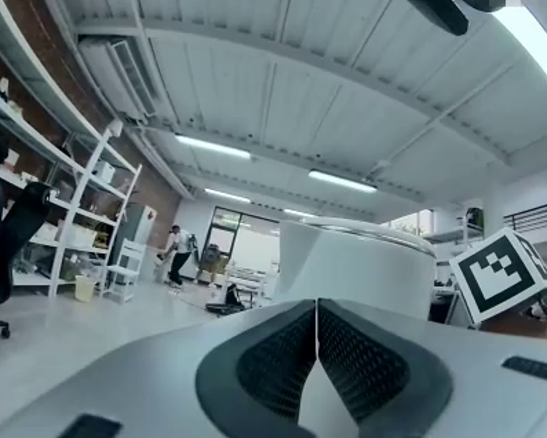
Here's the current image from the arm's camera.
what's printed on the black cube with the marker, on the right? The cube is white, not black, and it has a black and white square marker pattern on it.
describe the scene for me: A wide-angle view from a gripper with two dark textured fingers, inside a bright workshop-like room with a white ceiling and strip lights. A large white round object sits just past the fingertips, with a marker cube to the right. White shelving and a white chair are on the left, and a person is standing further back near a glass door.
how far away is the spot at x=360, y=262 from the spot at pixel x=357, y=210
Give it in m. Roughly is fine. 5.5
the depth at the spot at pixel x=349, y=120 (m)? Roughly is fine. 2.3
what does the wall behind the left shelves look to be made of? brown brick
